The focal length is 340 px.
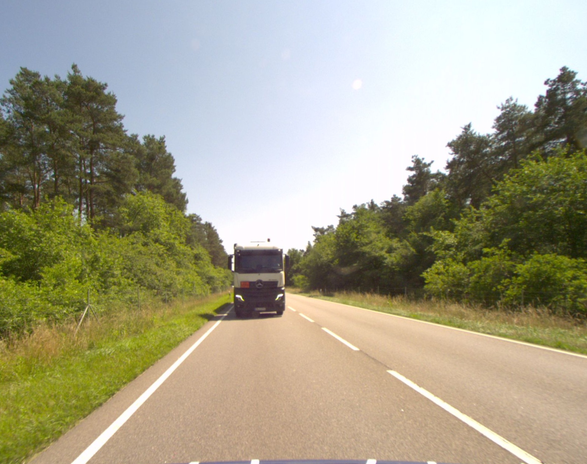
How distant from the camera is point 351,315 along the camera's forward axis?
16.9 m

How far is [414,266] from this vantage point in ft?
117

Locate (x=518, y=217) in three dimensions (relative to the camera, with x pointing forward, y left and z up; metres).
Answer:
(23.24, -13.53, 0.64)

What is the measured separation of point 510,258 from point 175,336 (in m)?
18.0

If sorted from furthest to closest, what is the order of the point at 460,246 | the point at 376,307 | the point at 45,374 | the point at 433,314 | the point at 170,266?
the point at 460,246 → the point at 170,266 → the point at 376,307 → the point at 433,314 → the point at 45,374

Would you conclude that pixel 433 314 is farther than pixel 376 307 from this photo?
No

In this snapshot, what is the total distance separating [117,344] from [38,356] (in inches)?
128

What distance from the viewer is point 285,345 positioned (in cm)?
895

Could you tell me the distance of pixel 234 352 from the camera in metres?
8.12

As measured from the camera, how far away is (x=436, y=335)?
10705mm

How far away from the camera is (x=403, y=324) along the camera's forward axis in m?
13.4

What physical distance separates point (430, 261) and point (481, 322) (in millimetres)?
23296

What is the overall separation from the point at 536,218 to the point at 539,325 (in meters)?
12.0

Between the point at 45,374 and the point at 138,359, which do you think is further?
the point at 138,359

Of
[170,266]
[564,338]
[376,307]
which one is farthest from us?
[170,266]

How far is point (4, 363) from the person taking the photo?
5.75 m

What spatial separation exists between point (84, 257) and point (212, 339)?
15.5 meters

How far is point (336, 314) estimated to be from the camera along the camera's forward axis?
17581 millimetres

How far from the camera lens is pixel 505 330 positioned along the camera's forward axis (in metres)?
11.6

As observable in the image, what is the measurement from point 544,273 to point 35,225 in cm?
2721

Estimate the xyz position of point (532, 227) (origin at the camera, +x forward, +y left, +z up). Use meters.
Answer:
(21.75, -13.45, 0.06)

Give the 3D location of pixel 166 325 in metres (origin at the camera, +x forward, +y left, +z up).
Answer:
(13.43, 5.35, -3.88)

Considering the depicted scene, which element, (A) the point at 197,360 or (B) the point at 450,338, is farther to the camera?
(B) the point at 450,338
